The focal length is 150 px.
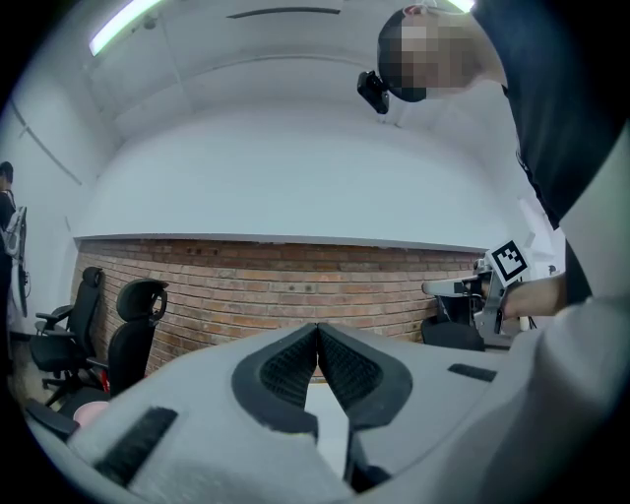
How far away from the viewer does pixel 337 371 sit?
80mm

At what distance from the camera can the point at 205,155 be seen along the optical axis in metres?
0.853

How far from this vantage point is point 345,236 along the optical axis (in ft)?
2.303

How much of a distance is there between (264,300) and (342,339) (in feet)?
2.347

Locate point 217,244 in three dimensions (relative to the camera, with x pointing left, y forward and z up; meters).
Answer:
(0.583, 0.789, 0.040)

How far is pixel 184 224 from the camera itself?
0.663 metres

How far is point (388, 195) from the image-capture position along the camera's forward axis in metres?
0.818

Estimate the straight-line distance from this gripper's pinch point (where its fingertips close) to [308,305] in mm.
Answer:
651

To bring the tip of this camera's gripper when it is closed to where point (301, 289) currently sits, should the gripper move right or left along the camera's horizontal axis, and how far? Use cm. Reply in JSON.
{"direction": "left", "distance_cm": 7.7}

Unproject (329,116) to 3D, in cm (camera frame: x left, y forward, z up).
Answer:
(-13.4, 112.0, 128.2)

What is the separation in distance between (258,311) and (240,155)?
100.8 centimetres

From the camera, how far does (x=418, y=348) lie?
60 millimetres

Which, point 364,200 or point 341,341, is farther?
point 364,200

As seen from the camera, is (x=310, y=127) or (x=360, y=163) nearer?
(x=360, y=163)

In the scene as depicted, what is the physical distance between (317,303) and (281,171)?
2.554 feet

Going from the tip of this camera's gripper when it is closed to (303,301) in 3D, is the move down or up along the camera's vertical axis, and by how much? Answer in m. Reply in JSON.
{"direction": "down", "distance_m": 0.202}

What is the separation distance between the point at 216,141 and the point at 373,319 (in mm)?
1701

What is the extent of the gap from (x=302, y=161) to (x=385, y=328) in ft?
3.590

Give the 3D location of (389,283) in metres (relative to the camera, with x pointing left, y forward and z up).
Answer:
(-0.426, 0.792, -0.183)

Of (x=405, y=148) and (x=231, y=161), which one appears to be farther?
(x=405, y=148)

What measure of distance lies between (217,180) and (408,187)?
1239 mm

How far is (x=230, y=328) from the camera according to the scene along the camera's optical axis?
0.648 metres

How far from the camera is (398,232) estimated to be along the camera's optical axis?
736 millimetres

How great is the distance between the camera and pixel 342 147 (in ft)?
3.101

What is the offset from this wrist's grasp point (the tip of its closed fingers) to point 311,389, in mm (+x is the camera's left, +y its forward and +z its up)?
(23, 395, -545)

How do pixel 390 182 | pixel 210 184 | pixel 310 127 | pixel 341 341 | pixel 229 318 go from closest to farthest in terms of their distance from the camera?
pixel 341 341 → pixel 229 318 → pixel 210 184 → pixel 390 182 → pixel 310 127

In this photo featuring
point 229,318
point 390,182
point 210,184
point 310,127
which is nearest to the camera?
point 229,318
